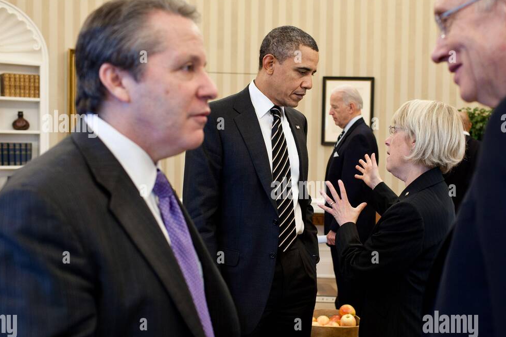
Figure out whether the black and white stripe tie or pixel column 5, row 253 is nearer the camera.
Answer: pixel column 5, row 253
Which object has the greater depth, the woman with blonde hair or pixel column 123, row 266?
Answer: woman with blonde hair
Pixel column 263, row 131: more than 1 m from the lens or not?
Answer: yes
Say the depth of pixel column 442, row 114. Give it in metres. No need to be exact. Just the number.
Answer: 2.6
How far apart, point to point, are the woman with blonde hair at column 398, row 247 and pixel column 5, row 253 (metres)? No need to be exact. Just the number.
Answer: 1.2
